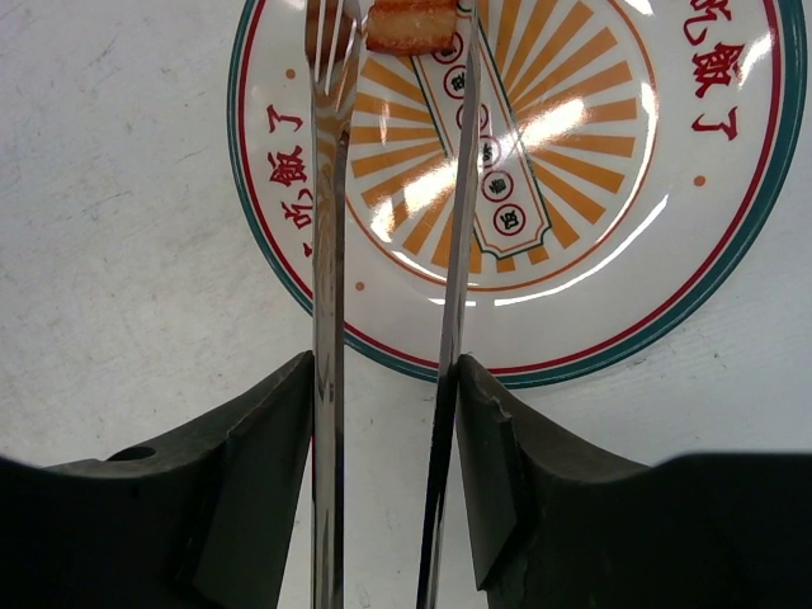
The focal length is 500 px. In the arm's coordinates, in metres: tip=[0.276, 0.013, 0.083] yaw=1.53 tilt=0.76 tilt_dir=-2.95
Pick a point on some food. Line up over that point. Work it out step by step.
Food: pixel (401, 26)
Where the gripper would land: (420, 333)
Gap right in the picture: about -0.008 m
Gap up in the picture: about 0.117 m
Picture right, in the arm's axes = (cos(yaw), sin(yaw)) = (cos(1.53), sin(1.53)) = (0.041, 0.999)
Picture up, in the arm's axes = (-sin(yaw), cos(yaw)) = (-0.999, 0.041)
Move = gap right * picture right + gap up * picture up = -0.008 * (0.041, 0.999) + 0.117 * (-0.999, 0.041) = (-0.117, -0.003) m
Target = tip + move = (0.276, 0.013) + (-0.117, -0.003) = (0.159, 0.010) m
Length of the move = sqrt((-0.117)^2 + (-0.003)^2) = 0.117 m
Lined up to begin with (within 0.02 m)? 0.117 >= 0.02, so no
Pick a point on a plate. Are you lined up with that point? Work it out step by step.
Plate: pixel (641, 119)
Where the gripper would land: (420, 333)
Gap right in the picture: about 0.080 m
Gap up in the picture: about 0.082 m
Picture right, in the arm's axes = (cos(yaw), sin(yaw)) = (cos(1.53), sin(1.53)) = (0.041, 0.999)
Picture up, in the arm's axes = (-sin(yaw), cos(yaw)) = (-0.999, 0.041)
Move = gap right * picture right + gap up * picture up = 0.080 * (0.041, 0.999) + 0.082 * (-0.999, 0.041) = (-0.079, 0.083) m
Target = tip + move = (0.276, 0.013) + (-0.079, 0.083) = (0.197, 0.096) m
Length of the move = sqrt((-0.079)^2 + 0.083^2) = 0.115 m
Lined up (within 0.02 m)? 0.115 >= 0.02, so no
